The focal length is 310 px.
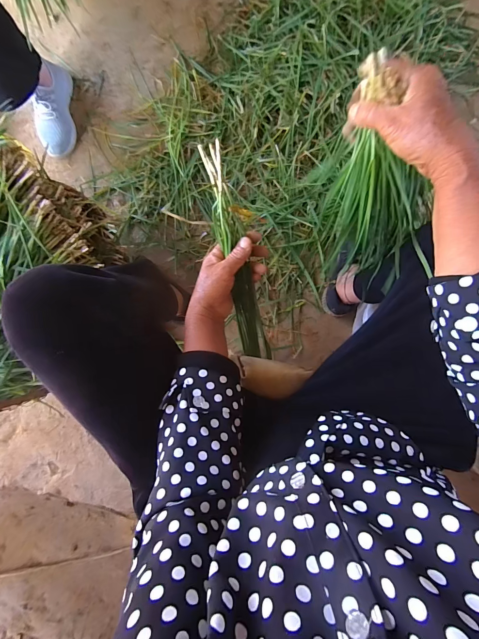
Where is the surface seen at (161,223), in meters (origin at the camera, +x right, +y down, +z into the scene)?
(-0.204, -0.252, 0.813)

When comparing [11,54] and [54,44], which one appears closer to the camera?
[11,54]

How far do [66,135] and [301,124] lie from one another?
0.60 meters

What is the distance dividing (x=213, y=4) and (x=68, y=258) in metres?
0.78

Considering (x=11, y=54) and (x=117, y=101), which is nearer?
(x=11, y=54)

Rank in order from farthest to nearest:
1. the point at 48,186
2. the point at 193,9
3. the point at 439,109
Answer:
1. the point at 193,9
2. the point at 48,186
3. the point at 439,109

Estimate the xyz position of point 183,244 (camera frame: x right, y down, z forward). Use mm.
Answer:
(-143, -195, 801)

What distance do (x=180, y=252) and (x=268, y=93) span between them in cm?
42.0

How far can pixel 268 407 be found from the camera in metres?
0.43

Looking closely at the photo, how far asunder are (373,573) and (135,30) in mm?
1165

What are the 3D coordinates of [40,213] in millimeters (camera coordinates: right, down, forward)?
(-354, -188, 553)

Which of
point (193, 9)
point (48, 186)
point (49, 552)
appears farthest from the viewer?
point (49, 552)

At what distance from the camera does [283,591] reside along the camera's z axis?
0.20 m

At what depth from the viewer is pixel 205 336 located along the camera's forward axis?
1.348 ft

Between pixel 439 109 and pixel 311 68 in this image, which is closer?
pixel 439 109

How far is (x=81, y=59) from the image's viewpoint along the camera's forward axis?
817mm

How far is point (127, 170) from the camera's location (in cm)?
81.2

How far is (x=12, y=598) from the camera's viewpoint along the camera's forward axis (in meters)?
1.10

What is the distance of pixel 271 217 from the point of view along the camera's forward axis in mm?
768

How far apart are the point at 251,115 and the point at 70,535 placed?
4.748 ft

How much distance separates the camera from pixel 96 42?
809 millimetres

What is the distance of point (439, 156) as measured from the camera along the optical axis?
0.922ft

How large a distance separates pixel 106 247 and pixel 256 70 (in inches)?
22.03
